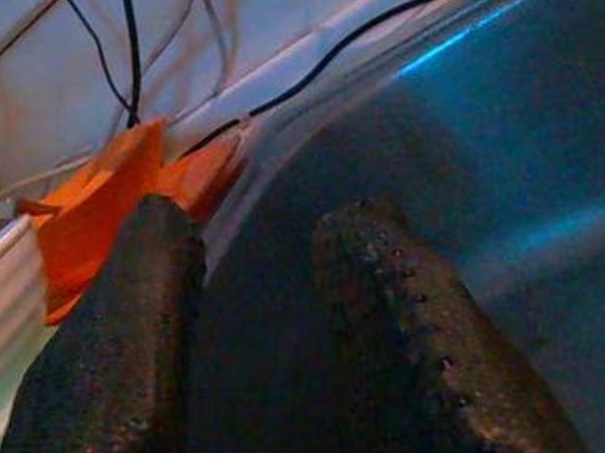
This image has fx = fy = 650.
sensor-to-point (415, 31) distance	46.7 centimetres.
range to point (102, 217)	40.5 centimetres.
point (96, 190) depth value	38.4 centimetres.
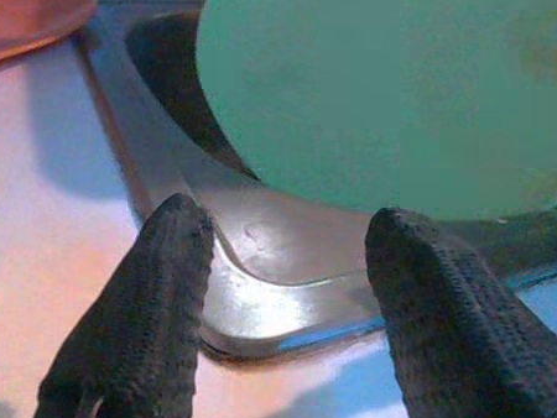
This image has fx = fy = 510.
sensor-to-point (318, 302) distance	15.7 centimetres.
range to point (142, 281)	7.1 centimetres.
point (246, 391) depth value	13.3 centimetres.
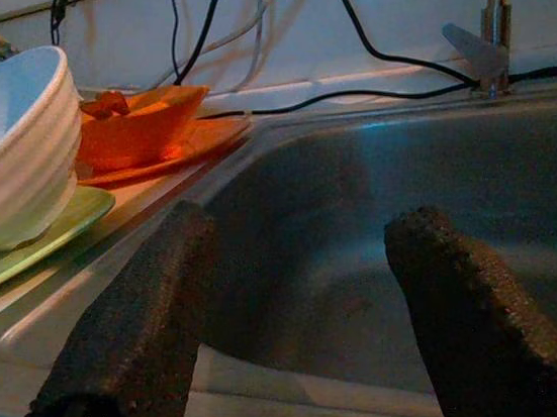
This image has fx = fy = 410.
sensor-to-point (110, 255) distance	22.4 centimetres.
range to point (287, 5)	49.0 centimetres.
point (135, 256) depth value	7.8 centimetres.
